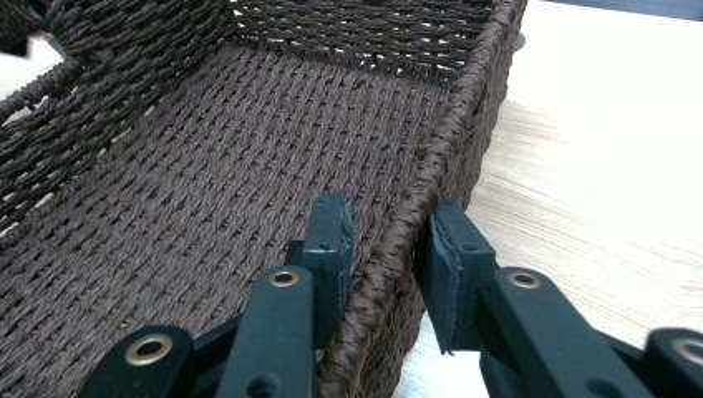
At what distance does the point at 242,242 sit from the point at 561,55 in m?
0.302

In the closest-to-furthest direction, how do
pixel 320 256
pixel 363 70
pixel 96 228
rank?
pixel 320 256 < pixel 96 228 < pixel 363 70

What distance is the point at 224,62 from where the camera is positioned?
31.1 cm

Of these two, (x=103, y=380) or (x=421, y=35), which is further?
(x=421, y=35)

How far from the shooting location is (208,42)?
0.309 metres

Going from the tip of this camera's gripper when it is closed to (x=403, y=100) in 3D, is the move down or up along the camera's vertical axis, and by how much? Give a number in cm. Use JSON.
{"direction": "up", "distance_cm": 7.7}

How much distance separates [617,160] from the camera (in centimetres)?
23.8

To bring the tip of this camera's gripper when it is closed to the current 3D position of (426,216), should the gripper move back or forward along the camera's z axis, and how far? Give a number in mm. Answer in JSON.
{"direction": "back", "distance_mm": 23}

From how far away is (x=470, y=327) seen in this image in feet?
0.250

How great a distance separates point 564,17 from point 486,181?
22.2 cm

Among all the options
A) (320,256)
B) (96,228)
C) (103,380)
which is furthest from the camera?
(96,228)

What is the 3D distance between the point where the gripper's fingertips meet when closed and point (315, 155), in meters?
0.137

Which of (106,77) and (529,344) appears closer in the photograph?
(529,344)

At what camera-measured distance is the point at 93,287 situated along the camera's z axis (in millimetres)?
205

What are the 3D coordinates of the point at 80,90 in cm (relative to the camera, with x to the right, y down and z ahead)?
(-18.2, -7.3, 24.1)

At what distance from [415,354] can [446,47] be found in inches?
7.79

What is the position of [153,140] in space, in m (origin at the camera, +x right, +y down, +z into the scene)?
(-0.147, -0.044, 0.268)

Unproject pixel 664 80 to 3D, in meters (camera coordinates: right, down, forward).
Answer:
(0.244, -0.092, 0.279)

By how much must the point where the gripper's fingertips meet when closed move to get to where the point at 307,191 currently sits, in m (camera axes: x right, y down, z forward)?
(-0.036, -0.011, 0.112)

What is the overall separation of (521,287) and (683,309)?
0.593 feet

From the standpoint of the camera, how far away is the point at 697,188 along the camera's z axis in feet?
0.723

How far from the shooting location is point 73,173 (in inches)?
9.90

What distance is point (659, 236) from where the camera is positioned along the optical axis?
0.204 meters

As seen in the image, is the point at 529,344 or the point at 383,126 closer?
the point at 529,344

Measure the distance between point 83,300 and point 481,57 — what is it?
0.236 m

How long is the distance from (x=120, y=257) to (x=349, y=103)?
0.180m

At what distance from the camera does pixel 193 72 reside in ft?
1.006
